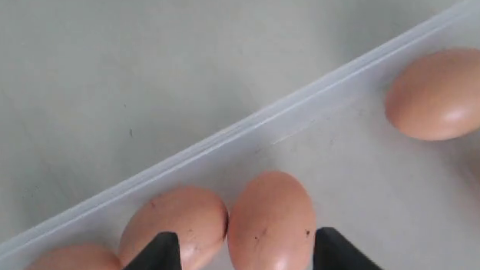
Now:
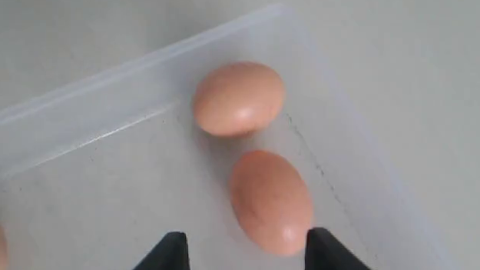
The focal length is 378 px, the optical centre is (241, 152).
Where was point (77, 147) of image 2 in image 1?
[253, 151]
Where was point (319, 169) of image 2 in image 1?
out of view
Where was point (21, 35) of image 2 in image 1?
[189, 31]
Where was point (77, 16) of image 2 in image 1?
[243, 2]
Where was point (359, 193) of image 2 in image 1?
out of view
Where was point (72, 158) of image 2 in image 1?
[250, 162]
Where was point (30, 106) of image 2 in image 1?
[206, 109]
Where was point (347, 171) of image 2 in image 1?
out of view
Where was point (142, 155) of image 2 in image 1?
[321, 158]
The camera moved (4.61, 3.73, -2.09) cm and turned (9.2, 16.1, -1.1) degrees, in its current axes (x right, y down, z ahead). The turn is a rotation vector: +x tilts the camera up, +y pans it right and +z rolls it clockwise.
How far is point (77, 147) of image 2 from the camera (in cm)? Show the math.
In image 1: (253, 151)
Lens distortion: small
Without the rotation = (253, 151) rotated by (-9.2, -16.1, 1.1) degrees = (143, 213)
Parallax in x = 143 - 77 = 66 px
Pixels from centre = 143 - 241 = -98 px
Depth = (focal length * move right - pixels from centre * move ahead) / parallax = (378 * 4.61 - (-98) * (-2.09)) / 66 = (1742.58 - 204.82) / 66 = 1537.76 / 66 = 23.3 cm
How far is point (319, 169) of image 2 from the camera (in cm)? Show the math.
In image 1: out of view, so can't triangulate
Estimated depth ~ 25.6 cm
